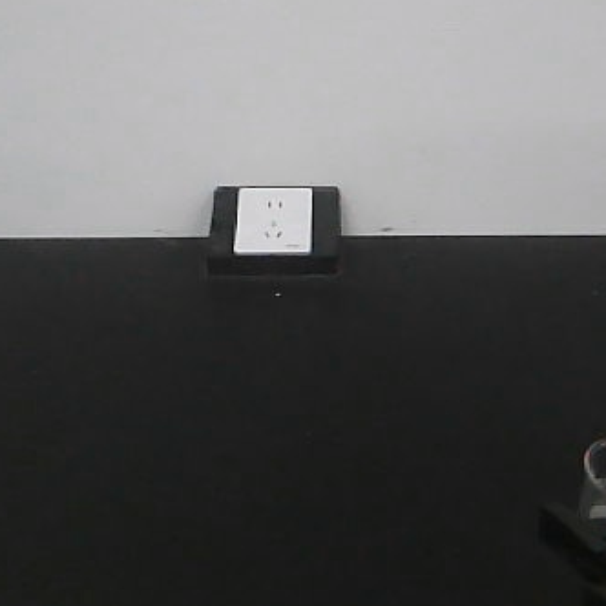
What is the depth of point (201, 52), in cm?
99.2
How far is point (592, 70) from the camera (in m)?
1.011
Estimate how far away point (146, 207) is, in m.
1.074
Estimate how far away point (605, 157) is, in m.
1.055
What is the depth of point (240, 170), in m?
1.058
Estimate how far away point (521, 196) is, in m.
1.081
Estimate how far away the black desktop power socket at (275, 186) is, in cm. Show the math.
Actual size ≈ 14.9 cm
Opposite edges: (212, 188), (338, 183)
Size in pixels = √((338 - 212)² + (188 - 183)²) = 126 px
Focal length ≈ 900 px
Distance from the camera = focal length · actual size / size in pixels = 900 · 14.9 / 126 = 106.4 cm
